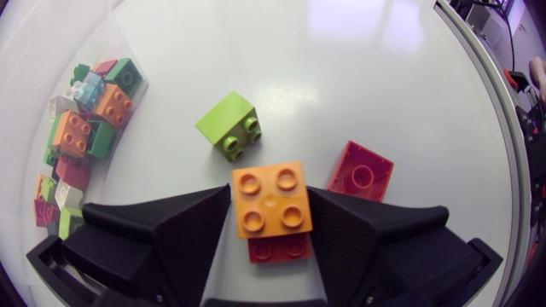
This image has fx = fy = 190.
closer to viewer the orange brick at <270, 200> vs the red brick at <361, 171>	orange brick
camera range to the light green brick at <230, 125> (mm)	104
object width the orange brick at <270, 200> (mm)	31
